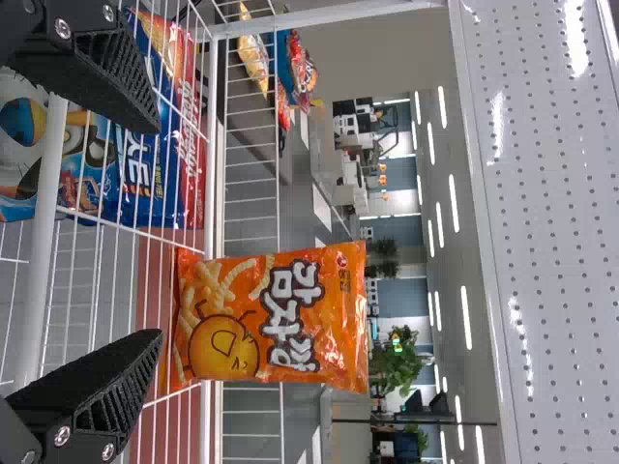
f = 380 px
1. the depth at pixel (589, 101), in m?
0.435 m.
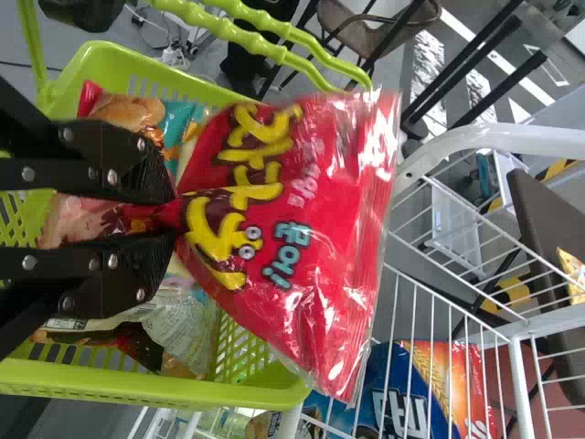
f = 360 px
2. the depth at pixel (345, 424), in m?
0.372 m.
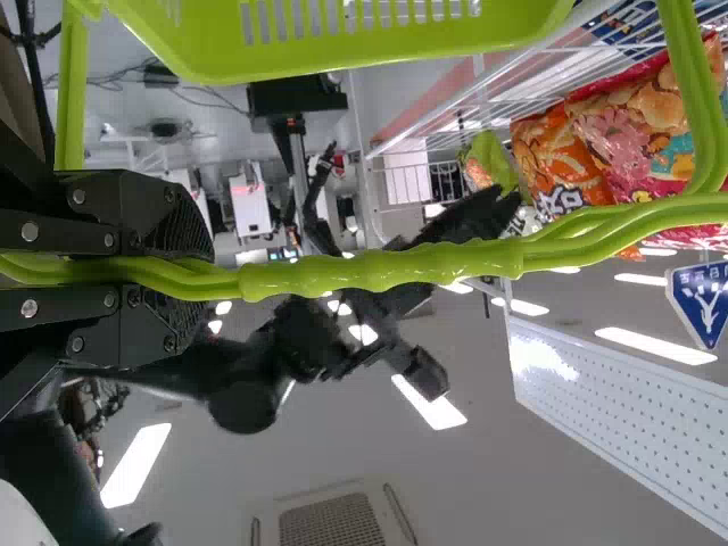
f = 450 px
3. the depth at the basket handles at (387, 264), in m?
0.145 m.
